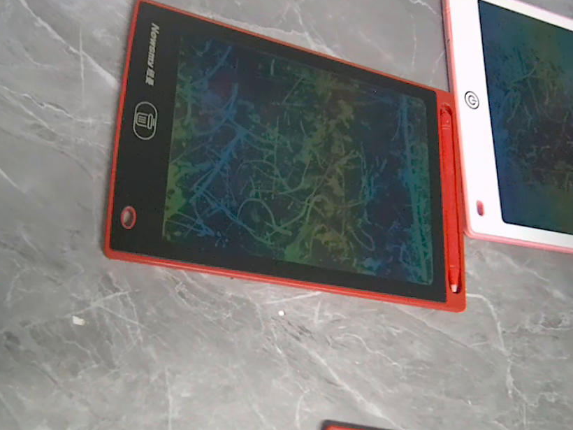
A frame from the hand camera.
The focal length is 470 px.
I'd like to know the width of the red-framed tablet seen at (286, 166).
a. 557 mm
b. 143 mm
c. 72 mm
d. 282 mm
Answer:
b
